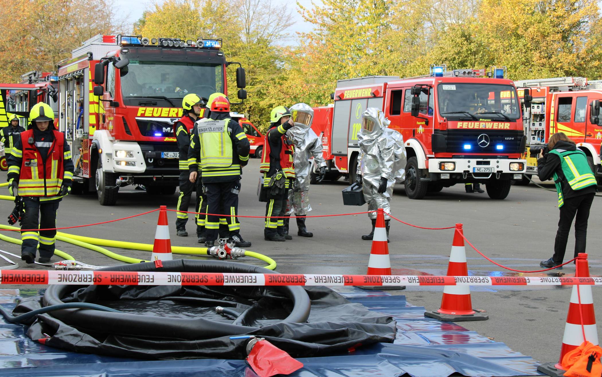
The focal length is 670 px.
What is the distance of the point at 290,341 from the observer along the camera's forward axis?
14.0 feet

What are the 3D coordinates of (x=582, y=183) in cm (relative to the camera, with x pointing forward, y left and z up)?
(782, -330, 5)

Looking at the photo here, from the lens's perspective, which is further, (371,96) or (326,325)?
(371,96)

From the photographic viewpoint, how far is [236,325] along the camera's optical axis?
14.8ft

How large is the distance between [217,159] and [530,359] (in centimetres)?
515

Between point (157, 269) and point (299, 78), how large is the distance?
34.6m

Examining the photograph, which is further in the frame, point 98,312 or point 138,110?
point 138,110

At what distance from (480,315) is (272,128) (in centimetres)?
504

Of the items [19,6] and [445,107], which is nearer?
[445,107]

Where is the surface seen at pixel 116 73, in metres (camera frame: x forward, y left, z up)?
(12.83, 3.55, 2.20)

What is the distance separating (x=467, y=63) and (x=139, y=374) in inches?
1338

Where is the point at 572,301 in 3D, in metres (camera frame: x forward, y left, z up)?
(4.42, -1.80, -0.75)

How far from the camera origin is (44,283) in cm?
383

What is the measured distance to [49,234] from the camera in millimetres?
7758

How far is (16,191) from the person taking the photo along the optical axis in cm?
851

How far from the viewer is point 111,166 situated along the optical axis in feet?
42.3

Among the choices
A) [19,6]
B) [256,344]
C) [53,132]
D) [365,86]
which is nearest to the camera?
[256,344]

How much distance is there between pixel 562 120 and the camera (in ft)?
62.8

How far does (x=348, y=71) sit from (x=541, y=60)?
9458 millimetres

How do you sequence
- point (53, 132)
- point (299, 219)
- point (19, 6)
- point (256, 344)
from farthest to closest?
point (19, 6), point (299, 219), point (53, 132), point (256, 344)

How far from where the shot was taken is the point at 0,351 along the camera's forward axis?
4355 millimetres

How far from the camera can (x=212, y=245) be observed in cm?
878

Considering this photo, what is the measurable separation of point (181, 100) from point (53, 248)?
567cm
